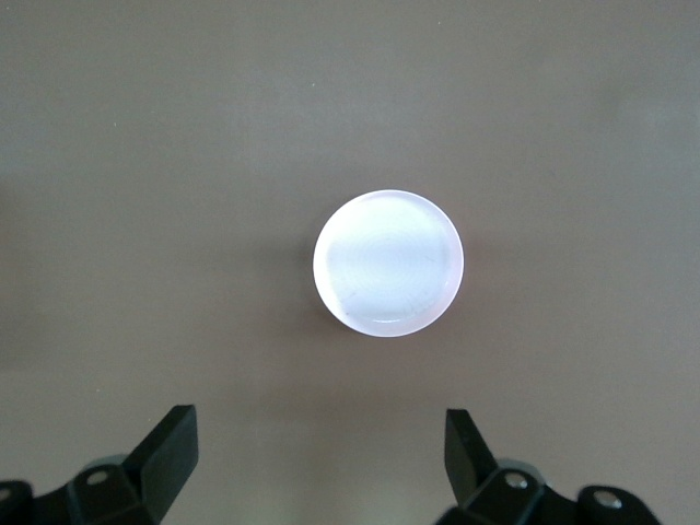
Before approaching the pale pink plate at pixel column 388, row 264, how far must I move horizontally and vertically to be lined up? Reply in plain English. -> 6.0 cm right and 1.6 cm up to line up with the pale pink plate at pixel column 388, row 264.
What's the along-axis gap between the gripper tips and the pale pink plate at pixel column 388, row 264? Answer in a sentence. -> It's 37.8 cm.
